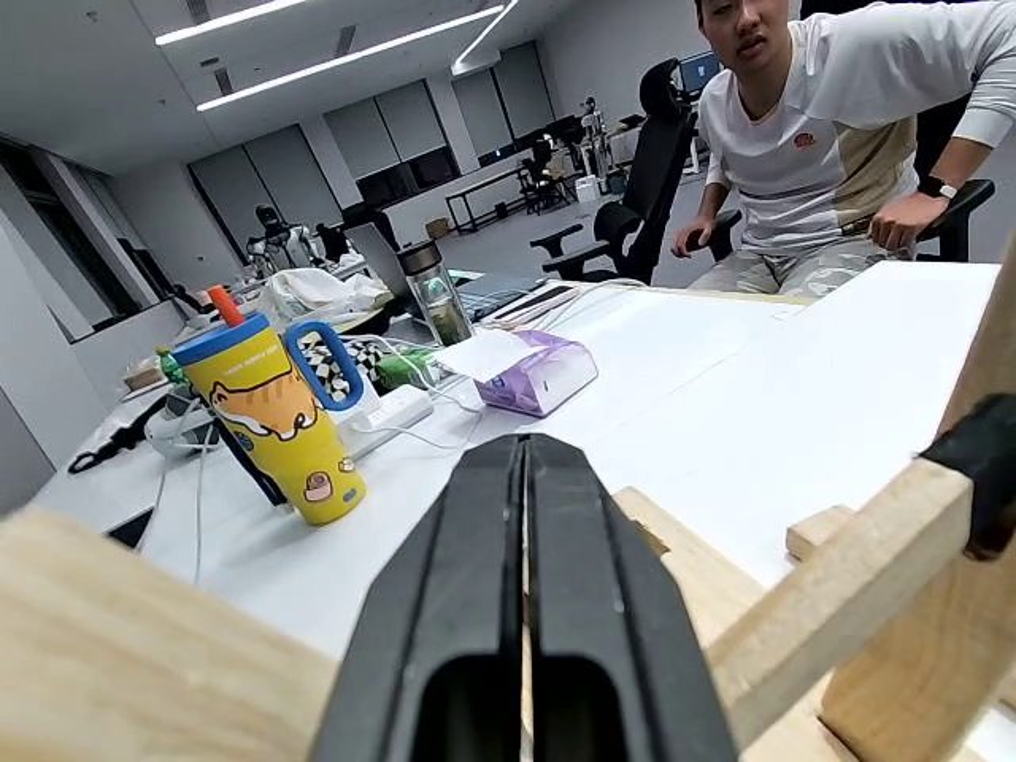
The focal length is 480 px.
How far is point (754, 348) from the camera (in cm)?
48.4
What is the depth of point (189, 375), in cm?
41.9
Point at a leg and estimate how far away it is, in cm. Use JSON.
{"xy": [746, 273], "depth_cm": 120.4}
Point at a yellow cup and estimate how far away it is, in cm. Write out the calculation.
Location: (242, 369)
Edges: (216, 331), (352, 507)
Span in the image = √((352 - 216)² + (507 - 331)²) = 222 px
True span ≈ 20.8 cm
Depth = focal length · true span / span in the image = 480 · 20.8 / 222 = 45.0 cm
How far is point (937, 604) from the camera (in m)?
0.14
